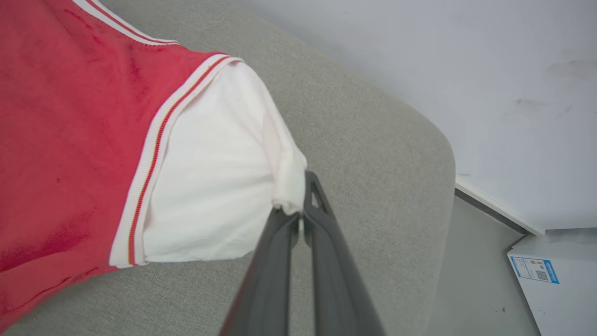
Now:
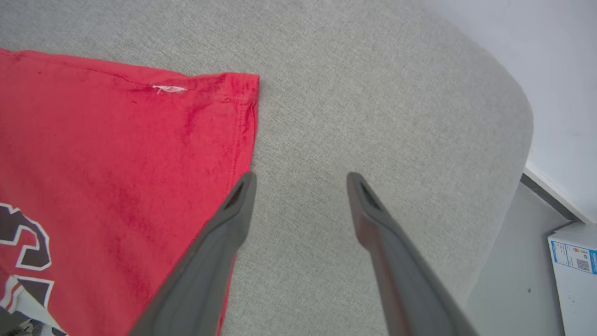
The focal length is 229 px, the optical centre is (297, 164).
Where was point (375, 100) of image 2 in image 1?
[308, 154]
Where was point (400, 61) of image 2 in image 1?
[327, 119]
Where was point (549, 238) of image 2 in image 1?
[508, 254]
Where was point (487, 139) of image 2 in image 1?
[412, 177]
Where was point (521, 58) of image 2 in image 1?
[438, 102]
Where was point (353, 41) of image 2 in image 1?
[285, 107]
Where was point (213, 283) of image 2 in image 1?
on the gripper
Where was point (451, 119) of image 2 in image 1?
[377, 163]
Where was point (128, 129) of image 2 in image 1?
[72, 203]
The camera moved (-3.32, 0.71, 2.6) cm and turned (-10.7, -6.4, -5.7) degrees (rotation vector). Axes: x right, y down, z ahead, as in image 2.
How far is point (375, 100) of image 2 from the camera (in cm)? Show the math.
In image 1: (308, 154)
Lens distortion: small
With the camera's turn undone = (308, 154) rotated by (10.7, 6.4, 5.7) degrees = (338, 112)
Shift in x = 338 − 375 = -37 px
Pixels from centre = 338 − 297 = 41 px
Depth = (focal length × move right − pixels from centre × move ahead) ÷ shift = (229 × (-3.32) − 41 × 2.6) ÷ (-37) = (-760.28 − 106.6) ÷ (-37) = -866.88 ÷ (-37) = 23.4 cm
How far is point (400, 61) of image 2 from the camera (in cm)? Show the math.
In image 1: (327, 119)
Lens distortion: small
With the camera's turn undone = (327, 119) rotated by (10.7, 6.4, 5.7) degrees = (363, 76)
Shift in x = 363 − 400 = -37 px
Pixels from centre = 363 − 297 = 66 px
Depth = (focal length × move right − pixels from centre × move ahead) ÷ shift = (229 × (-3.32) − 66 × 2.6) ÷ (-37) = (-760.28 − 171.6) ÷ (-37) = -931.88 ÷ (-37) = 25.2 cm
